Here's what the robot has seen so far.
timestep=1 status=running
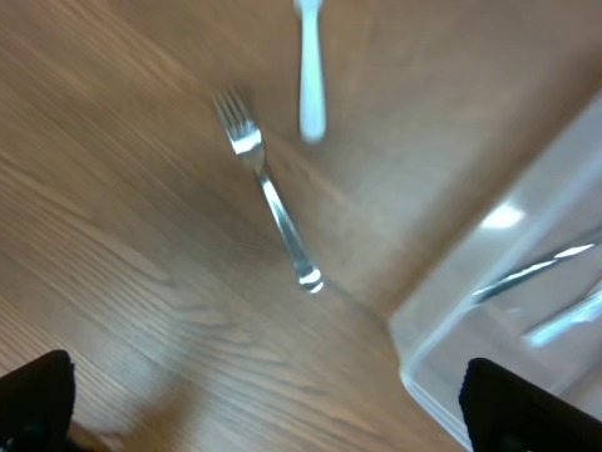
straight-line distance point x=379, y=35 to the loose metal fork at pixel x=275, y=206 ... 16.9 centimetres
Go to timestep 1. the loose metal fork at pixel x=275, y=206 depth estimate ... 36.6 centimetres
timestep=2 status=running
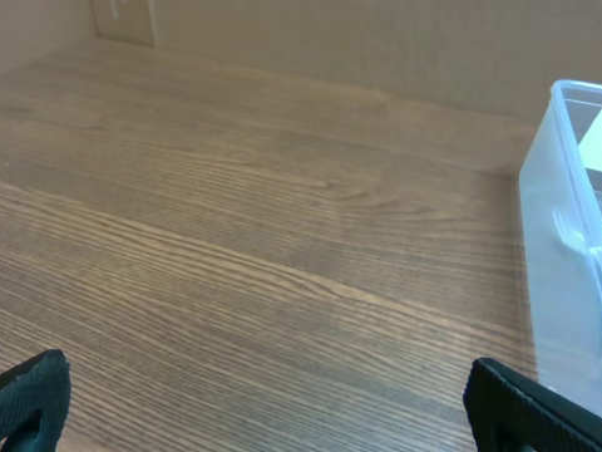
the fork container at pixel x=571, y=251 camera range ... 25.6 centimetres
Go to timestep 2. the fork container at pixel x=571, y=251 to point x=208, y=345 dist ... 23.0 centimetres
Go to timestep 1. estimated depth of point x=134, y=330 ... 38.1 centimetres
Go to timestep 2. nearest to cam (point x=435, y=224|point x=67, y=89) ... Point x=435, y=224
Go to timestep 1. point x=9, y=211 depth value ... 36.3 centimetres
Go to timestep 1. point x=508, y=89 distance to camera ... 35.5 centimetres
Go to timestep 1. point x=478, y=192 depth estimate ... 36.7 centimetres
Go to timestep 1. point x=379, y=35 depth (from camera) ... 34.7 centimetres
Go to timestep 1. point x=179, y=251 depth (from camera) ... 37.1 centimetres
